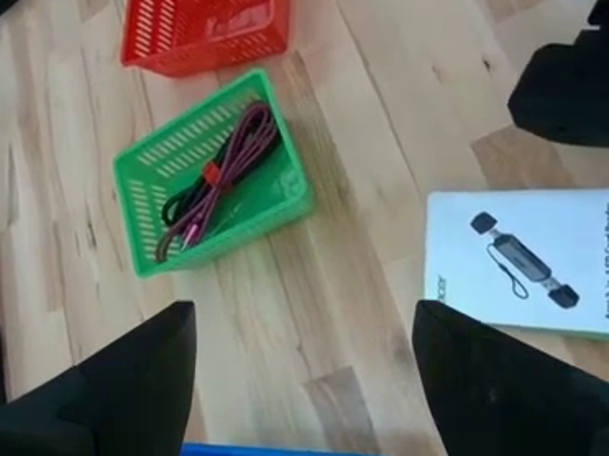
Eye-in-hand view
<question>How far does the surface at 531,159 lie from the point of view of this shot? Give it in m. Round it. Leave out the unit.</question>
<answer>0.36</answer>
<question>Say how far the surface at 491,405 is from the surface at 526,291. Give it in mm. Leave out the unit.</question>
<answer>271</answer>
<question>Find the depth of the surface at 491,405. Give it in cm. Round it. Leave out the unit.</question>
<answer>8</answer>
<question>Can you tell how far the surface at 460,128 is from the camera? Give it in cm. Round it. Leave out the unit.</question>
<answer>38</answer>
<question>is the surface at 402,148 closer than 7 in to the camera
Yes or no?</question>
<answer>no</answer>
